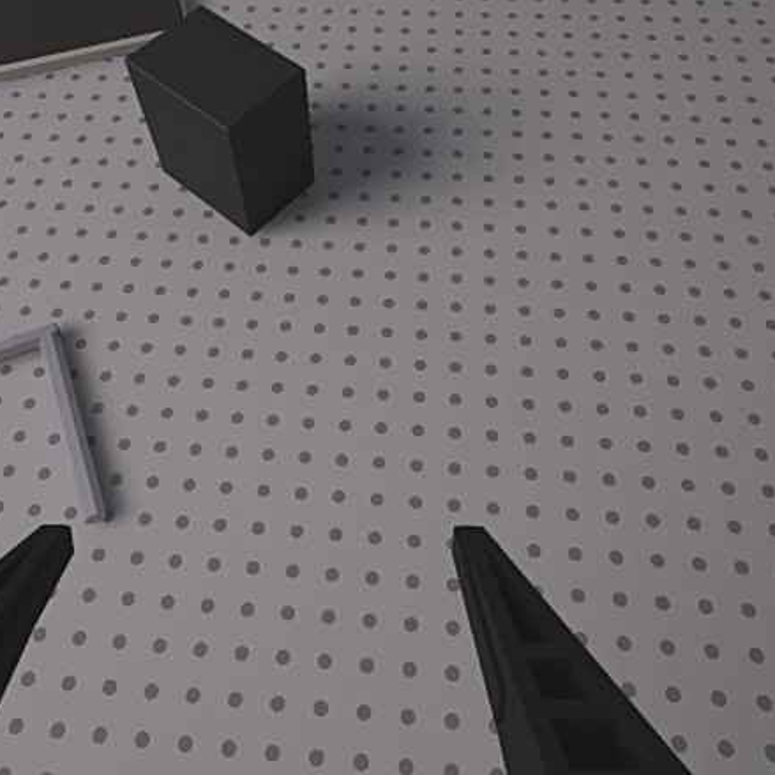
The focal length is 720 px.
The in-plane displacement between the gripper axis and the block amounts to 1.0 in to the left and 2.0 in up.
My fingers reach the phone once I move 5.6 in to the left, 3.5 in up and 11.3 in forward.
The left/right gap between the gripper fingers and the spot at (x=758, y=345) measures 6.5 in to the right.
